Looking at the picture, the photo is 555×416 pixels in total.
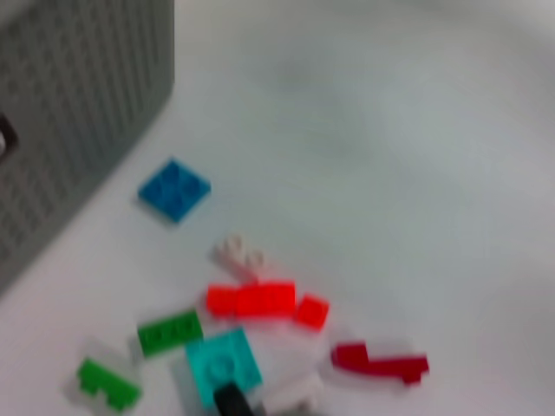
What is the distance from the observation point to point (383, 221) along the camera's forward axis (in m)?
0.33

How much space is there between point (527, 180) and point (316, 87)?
15.7cm

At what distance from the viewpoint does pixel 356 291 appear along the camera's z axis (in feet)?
1.00

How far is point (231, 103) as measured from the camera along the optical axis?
36.3 cm

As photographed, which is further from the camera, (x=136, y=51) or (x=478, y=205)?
(x=478, y=205)

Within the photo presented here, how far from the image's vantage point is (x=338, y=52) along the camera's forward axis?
1.311 feet

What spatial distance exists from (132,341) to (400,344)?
145 mm

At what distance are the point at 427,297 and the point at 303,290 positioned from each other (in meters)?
0.07

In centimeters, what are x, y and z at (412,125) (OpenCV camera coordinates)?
(9.9, -6.0, 37.2)

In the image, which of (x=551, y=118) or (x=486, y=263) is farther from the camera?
(x=551, y=118)

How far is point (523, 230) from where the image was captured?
0.34 metres

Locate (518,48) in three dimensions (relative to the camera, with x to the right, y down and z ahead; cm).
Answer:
(19.6, -12.9, 42.4)

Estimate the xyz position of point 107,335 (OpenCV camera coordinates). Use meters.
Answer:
(-0.085, 0.065, 0.277)

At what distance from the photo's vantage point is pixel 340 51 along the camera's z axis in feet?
1.31

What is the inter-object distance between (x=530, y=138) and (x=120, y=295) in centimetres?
29.6

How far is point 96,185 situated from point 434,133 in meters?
0.23

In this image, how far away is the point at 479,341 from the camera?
30.0 cm

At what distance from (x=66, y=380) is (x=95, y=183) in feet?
0.35

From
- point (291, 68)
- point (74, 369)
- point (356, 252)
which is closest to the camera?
point (74, 369)

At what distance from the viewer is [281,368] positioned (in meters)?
0.28

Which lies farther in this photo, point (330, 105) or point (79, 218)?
point (330, 105)

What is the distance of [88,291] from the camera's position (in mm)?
287

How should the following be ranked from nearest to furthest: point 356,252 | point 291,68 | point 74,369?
point 74,369 < point 356,252 < point 291,68
